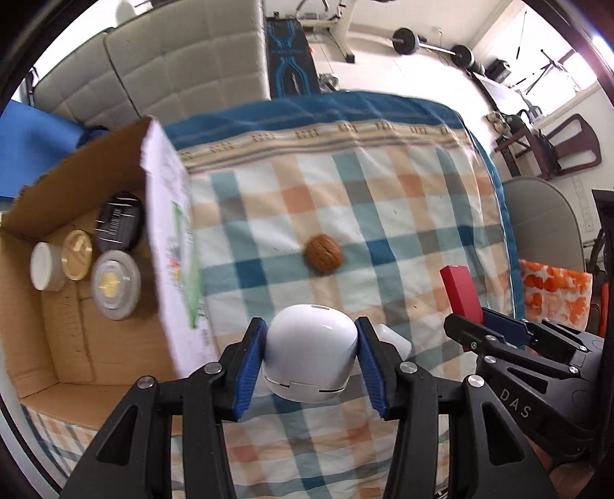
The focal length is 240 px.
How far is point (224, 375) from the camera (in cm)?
7.2
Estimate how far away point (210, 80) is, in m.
0.45
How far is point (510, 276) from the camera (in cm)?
25.5
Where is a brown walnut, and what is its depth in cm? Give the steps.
Position in the image: (323, 253)
Edges: (309, 239), (337, 268)
Span in the image = sqrt((337 - 309)**2 + (268 - 239)**2) = 40 px
Actual span ~ 4.2 cm
Depth = focal length * actual span / span in the image = 240 * 4.2 / 40 = 25.2 cm
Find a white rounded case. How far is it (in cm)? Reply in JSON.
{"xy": [308, 357], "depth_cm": 9.5}
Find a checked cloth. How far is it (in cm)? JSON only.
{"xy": [384, 214], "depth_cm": 25.9}
